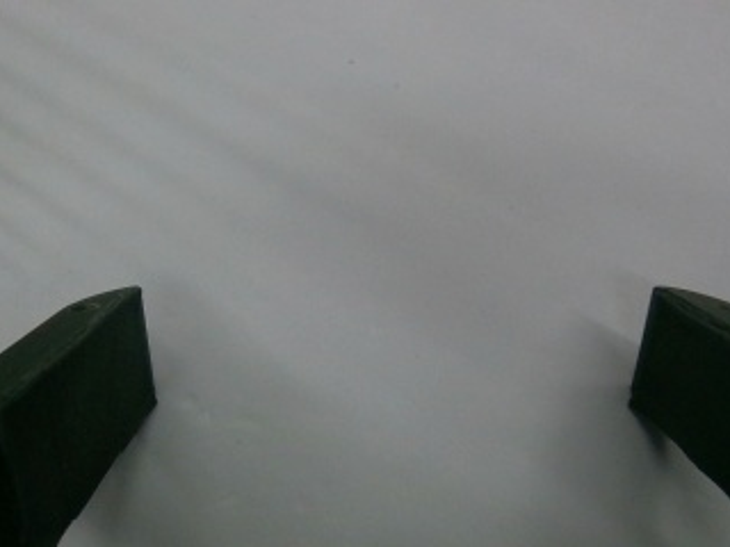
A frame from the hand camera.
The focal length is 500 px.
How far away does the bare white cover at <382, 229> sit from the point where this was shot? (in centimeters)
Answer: 11.3 centimeters.
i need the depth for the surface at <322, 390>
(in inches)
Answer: 3.8 inches.
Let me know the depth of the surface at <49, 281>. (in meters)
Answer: 0.105 meters.
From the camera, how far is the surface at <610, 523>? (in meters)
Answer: 0.088 meters.
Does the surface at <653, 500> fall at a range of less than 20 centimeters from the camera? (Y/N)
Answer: Y.
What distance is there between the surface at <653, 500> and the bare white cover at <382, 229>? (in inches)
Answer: 2.9 inches.
